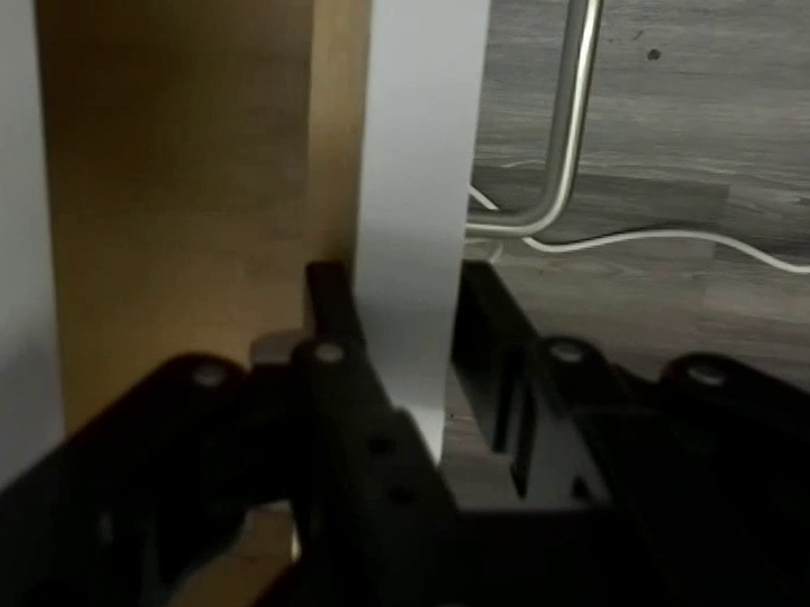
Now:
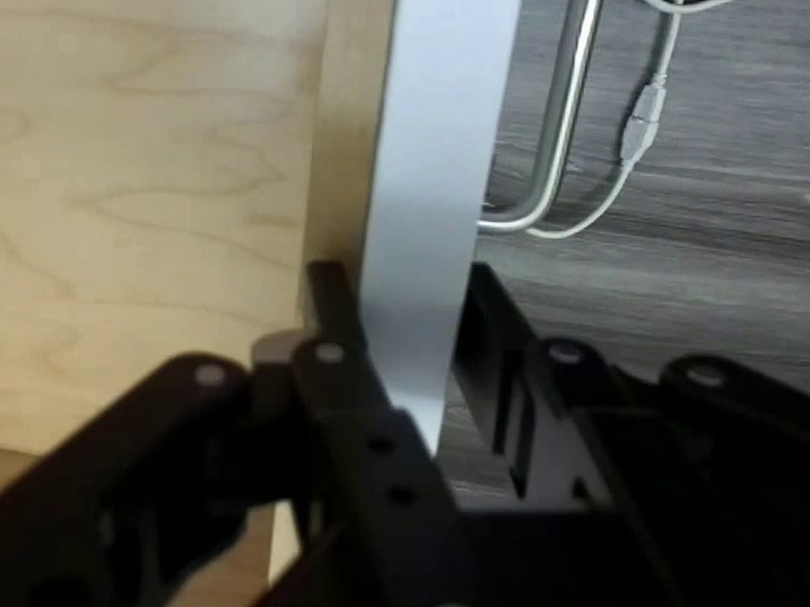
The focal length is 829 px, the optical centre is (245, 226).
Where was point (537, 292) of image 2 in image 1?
[772, 330]
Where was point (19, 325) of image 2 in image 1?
hidden
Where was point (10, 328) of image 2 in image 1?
hidden
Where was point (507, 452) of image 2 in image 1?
on the gripper
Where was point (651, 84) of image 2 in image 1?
out of view
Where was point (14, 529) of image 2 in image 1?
on the gripper
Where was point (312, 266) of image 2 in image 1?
on the gripper
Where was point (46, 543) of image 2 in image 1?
on the gripper
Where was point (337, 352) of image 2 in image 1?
on the gripper
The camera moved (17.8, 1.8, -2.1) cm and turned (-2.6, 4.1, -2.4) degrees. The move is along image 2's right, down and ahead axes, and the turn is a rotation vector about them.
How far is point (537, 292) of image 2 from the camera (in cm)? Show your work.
In image 1: (772, 330)
Lens distortion: small
Without the rotation = (772, 330) rotated by (2.6, -4.1, 2.4) degrees = (686, 308)
Parallax in x = 686 − 537 = 149 px
Pixels from centre = 686 − 245 = 441 px
Depth = (focal length × move right − pixels from centre × move ahead) ÷ parallax = (829 × 17.8 − 441 × (-2.1)) ÷ 149 = (14756.2 − (-926.1)) ÷ 149 = 15682.3 ÷ 149 = 105.3 cm
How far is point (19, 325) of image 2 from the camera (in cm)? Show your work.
In image 1: hidden, so can't triangulate
Estimated depth ≈ 27.1 cm
